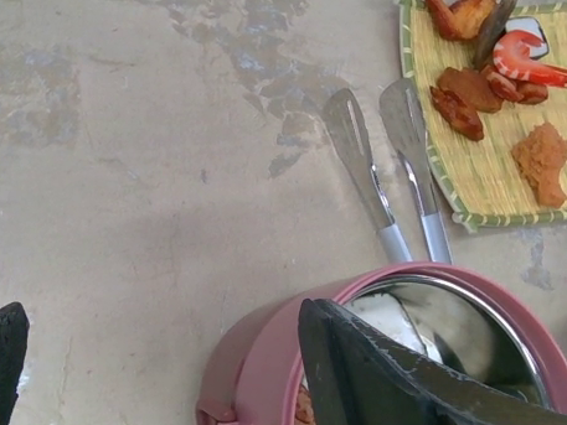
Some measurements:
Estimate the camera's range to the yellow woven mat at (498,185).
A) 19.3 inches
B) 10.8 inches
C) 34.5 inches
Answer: A
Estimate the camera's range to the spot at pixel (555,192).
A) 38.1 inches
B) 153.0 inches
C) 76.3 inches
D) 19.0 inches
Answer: D
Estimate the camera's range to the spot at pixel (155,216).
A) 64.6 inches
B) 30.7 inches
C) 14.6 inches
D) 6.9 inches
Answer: C
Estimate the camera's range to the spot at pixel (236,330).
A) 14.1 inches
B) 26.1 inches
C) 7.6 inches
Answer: A
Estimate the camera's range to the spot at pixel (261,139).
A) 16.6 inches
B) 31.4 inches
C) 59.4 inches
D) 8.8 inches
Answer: A
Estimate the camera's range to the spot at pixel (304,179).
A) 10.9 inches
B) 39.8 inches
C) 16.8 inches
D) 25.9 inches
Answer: C
